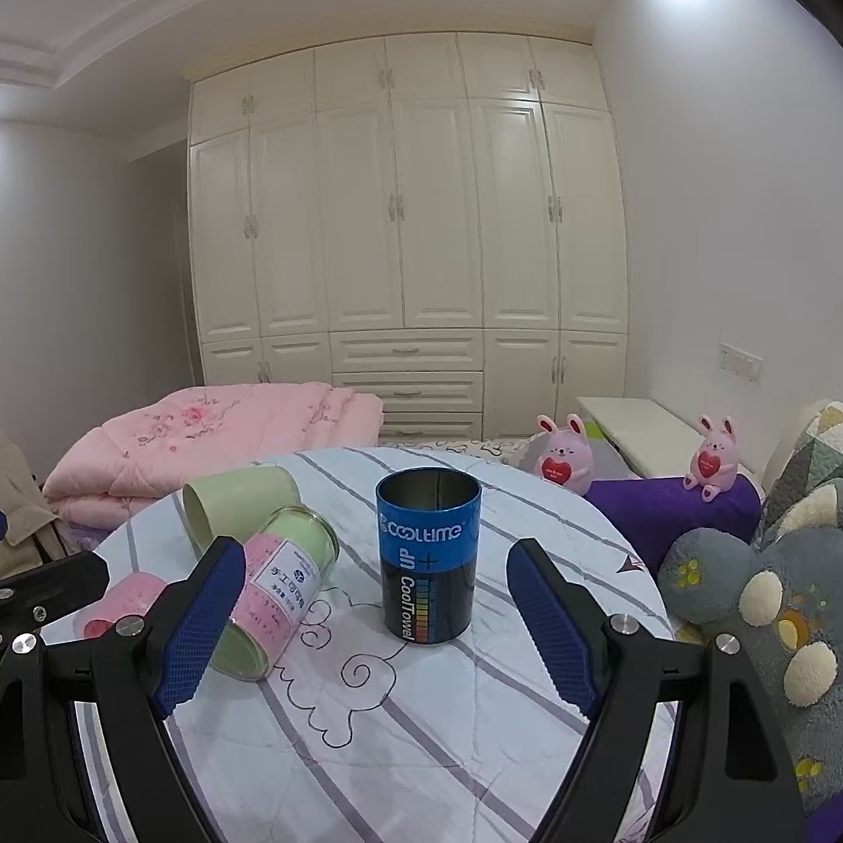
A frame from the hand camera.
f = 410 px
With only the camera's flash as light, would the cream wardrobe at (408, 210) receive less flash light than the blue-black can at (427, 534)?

Yes

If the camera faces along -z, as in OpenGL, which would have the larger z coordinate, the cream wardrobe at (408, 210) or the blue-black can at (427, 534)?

The blue-black can

